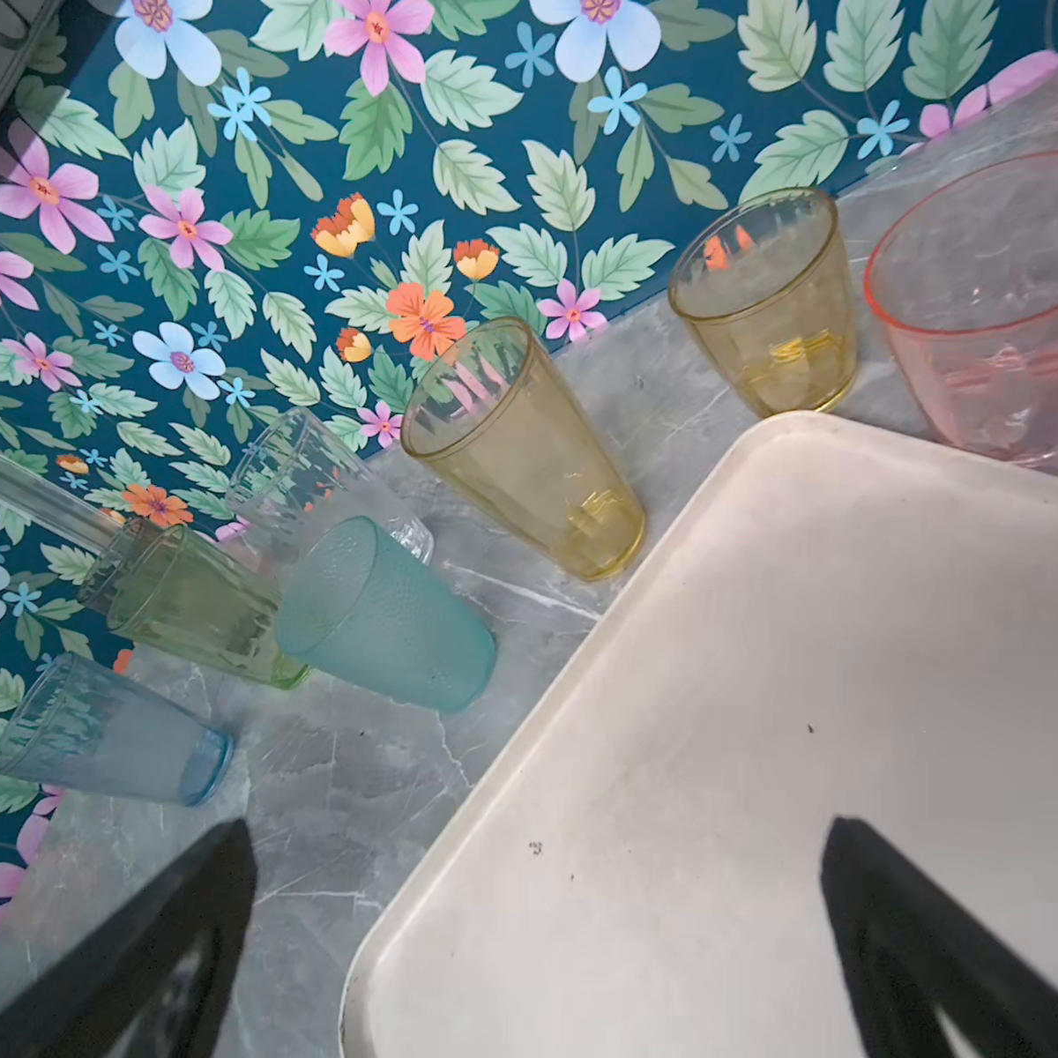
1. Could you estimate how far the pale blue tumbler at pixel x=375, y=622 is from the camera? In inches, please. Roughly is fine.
12
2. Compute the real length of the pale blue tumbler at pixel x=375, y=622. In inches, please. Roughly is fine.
5
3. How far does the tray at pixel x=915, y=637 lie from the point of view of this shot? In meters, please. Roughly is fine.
0.24
